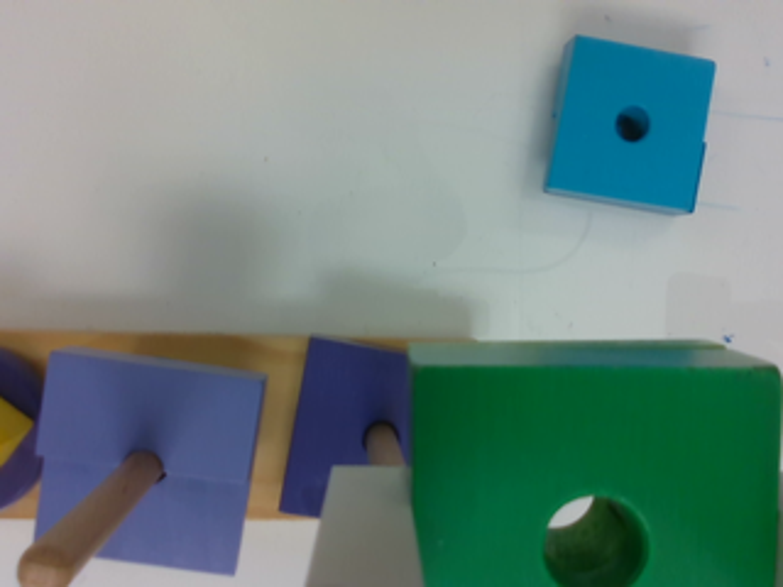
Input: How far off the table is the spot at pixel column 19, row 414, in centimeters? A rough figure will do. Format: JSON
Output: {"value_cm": 4}
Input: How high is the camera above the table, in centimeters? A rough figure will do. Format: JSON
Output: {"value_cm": 37}
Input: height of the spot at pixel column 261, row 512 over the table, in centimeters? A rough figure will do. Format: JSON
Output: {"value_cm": 2}
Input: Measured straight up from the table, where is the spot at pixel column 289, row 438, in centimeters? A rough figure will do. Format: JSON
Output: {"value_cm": 2}
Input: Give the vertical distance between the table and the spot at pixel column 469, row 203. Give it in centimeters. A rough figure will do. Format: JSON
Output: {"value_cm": 0}
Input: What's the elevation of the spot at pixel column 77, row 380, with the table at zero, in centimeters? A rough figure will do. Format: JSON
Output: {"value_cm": 9}
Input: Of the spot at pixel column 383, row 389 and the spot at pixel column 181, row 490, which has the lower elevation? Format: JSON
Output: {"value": "spot at pixel column 383, row 389"}
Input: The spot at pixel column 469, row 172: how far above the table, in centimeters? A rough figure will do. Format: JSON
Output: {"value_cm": 0}
